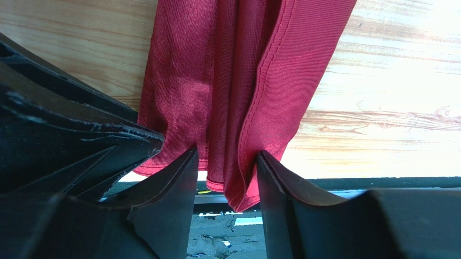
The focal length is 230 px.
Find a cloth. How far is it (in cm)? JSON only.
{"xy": [240, 52], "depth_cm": 10.9}
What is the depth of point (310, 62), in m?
0.117
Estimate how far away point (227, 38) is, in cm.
11.2
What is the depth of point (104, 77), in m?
0.124
